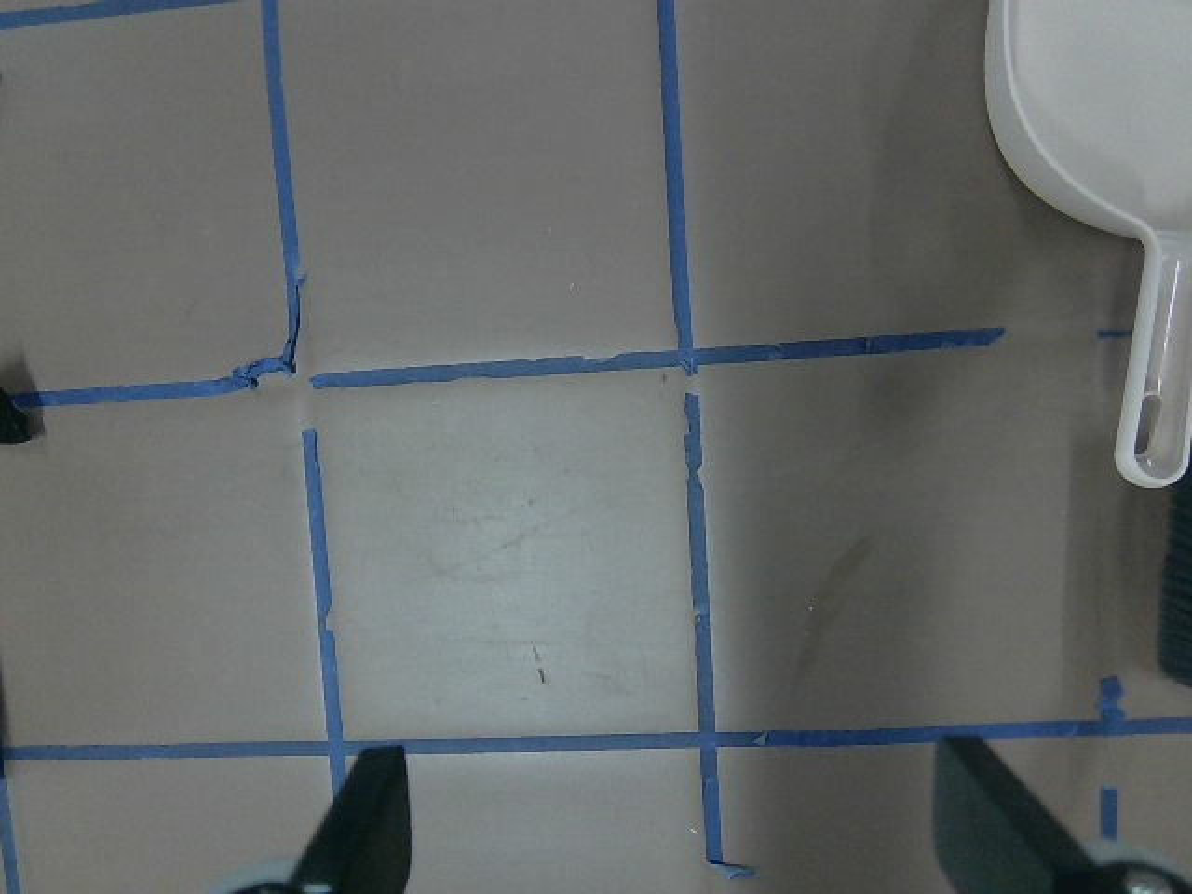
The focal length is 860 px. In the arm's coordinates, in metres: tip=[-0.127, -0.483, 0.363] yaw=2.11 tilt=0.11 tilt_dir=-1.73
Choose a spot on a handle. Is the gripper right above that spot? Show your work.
Handle: pixel (1157, 401)
Where the gripper would land: (676, 516)
Error right in the picture ≈ 0.240 m
Error up in the picture ≈ 0.065 m
Picture right, in the arm's axes = (cos(yaw), sin(yaw)) = (cos(2.11), sin(2.11)) = (-0.513, 0.858)
Picture up, in the arm's axes = (-sin(yaw), cos(yaw)) = (-0.858, -0.513)
Move = error right * picture right + error up * picture up = 0.240 * (-0.513, 0.858) + 0.065 * (-0.858, -0.513) = (-0.179, 0.173) m
Goal = tip + move = (-0.127, -0.483) + (-0.179, 0.173) = (-0.306, -0.310) m
Length of the move = sqrt((-0.179)^2 + 0.173^2) = 0.249 m
Lined up (within 0.02 m)? 0.249 >= 0.02, so no
